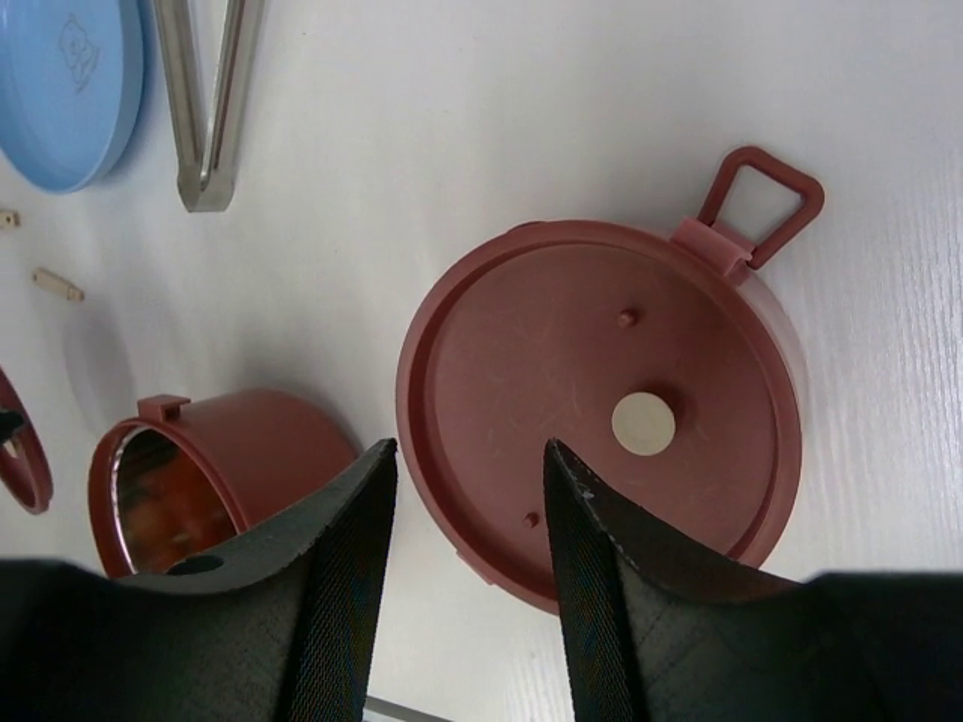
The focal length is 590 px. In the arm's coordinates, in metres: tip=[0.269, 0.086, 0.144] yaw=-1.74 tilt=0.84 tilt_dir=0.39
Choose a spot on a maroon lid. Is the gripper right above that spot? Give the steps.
Maroon lid: pixel (569, 322)
Going straight down, the gripper lands at: (572, 391)
Offset right in the picture ≈ -0.002 m
Offset up in the picture ≈ 0.025 m
Picture right, in the arm's axes = (cos(yaw), sin(yaw)) = (cos(-1.74), sin(-1.74)) = (-0.168, -0.986)
Picture up, in the arm's axes = (-sin(yaw), cos(yaw)) = (0.986, -0.168)
Move = offset right * picture right + offset up * picture up = -0.002 * (-0.168, -0.986) + 0.025 * (0.986, -0.168) = (0.025, -0.002) m
Goal = tip + move = (0.269, 0.086) + (0.025, -0.002) = (0.294, 0.084) m
Length of the move = sqrt(0.025^2 + (-0.002)^2) = 0.025 m
Lined up (within 0.02 m)? 0.025 >= 0.02, so no
